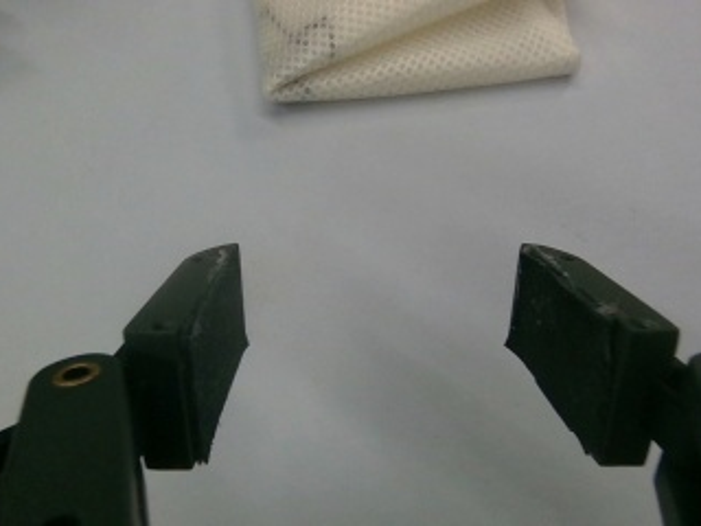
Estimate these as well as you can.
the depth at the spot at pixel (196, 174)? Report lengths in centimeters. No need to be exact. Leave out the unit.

21

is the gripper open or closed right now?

it's open

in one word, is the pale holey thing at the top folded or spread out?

folded

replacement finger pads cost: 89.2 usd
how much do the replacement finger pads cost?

the replacement finger pads cost 89.2 usd.

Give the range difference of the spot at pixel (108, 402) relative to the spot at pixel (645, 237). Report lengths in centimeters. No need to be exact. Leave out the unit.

-11

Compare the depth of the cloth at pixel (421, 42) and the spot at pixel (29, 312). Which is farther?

cloth at pixel (421, 42)

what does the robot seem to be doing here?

it looks like it may be getting ready to pick up or handle a cream-coloured cloth, though it isn't touching it yet.

